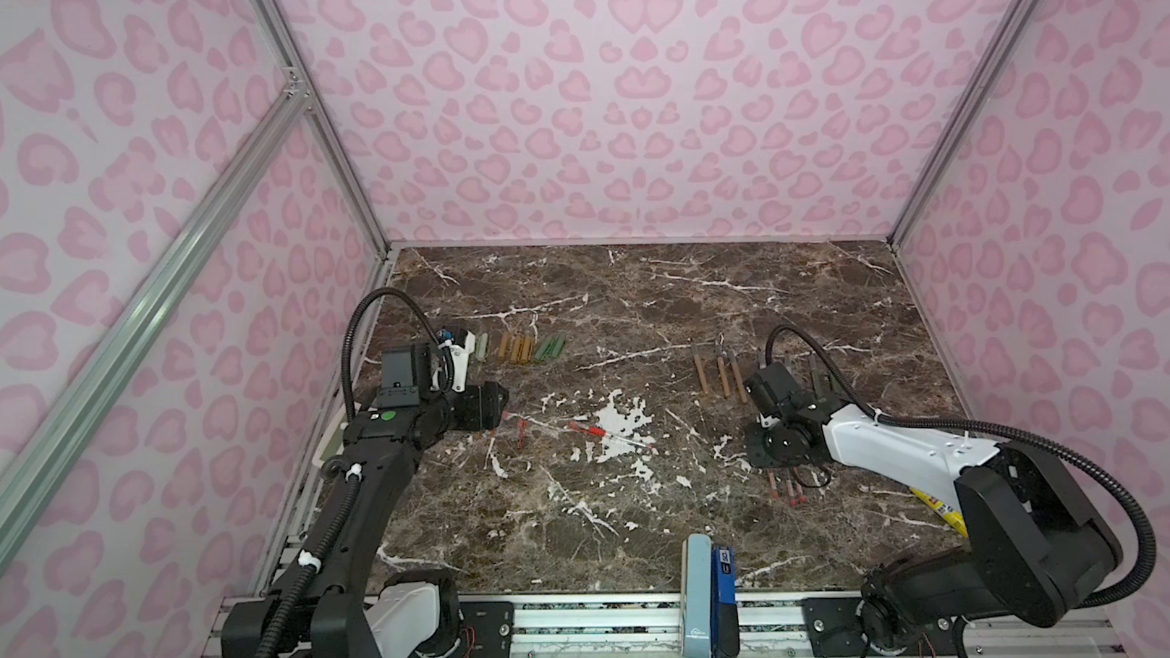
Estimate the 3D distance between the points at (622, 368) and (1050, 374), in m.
0.696
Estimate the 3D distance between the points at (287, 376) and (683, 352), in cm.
71.5
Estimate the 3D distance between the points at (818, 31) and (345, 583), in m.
0.999
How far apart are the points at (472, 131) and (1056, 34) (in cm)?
98.1
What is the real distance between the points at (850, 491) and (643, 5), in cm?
86.0
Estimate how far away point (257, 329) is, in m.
0.867
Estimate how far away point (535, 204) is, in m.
1.190
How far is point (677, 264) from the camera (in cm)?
119.0
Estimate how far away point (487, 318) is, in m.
1.106
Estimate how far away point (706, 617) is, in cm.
71.4
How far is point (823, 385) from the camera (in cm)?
99.8
